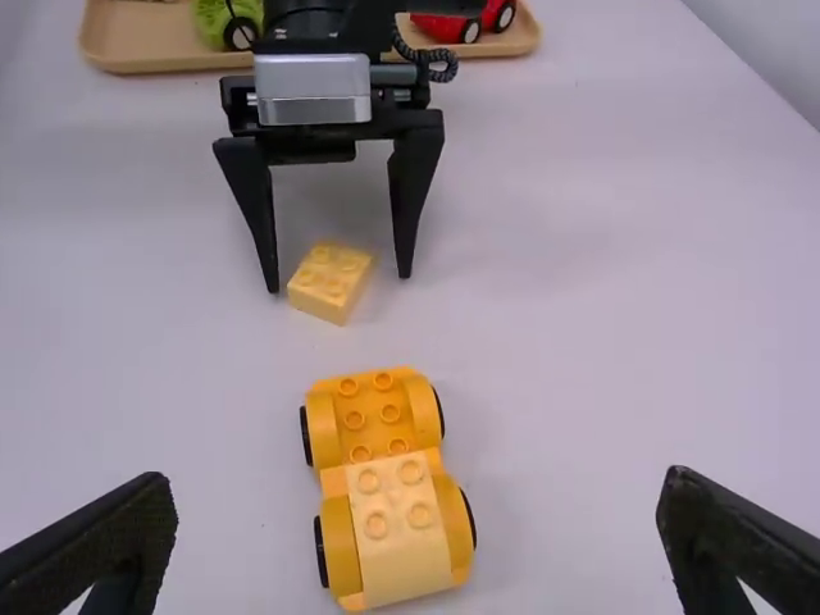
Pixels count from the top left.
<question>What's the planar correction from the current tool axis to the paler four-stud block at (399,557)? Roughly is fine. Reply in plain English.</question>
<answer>That's 1 centimetre left and 8 centimetres down.</answer>
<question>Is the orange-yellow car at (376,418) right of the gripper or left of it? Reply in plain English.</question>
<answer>Left.</answer>
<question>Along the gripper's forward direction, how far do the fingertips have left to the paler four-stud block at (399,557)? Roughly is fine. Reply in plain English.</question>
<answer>Looks like 5 centimetres.</answer>
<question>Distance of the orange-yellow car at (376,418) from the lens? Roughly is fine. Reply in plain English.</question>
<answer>I'd estimate 22 centimetres.</answer>
